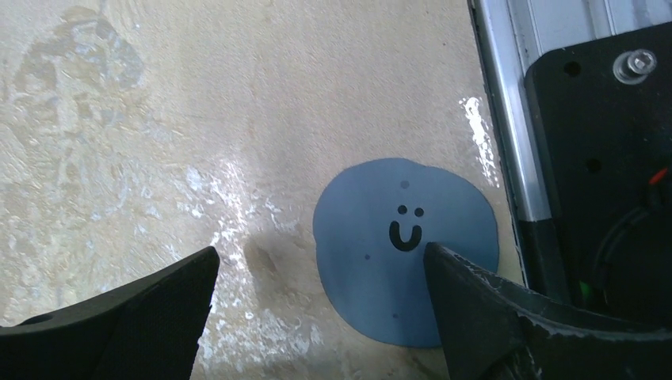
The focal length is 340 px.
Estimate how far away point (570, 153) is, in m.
0.136
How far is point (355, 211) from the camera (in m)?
0.158
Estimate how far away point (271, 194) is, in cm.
16.4
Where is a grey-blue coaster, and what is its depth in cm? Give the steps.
Location: (398, 205)
Opposite edges: (343, 318), (452, 173)
Size in the image = √((452 − 343)² + (318 − 173)²) = 181 px
Physical size ≈ 8.4 cm
Distance = focal length × physical size / size in the image = 340 × 8.4 / 181 = 15.8 cm
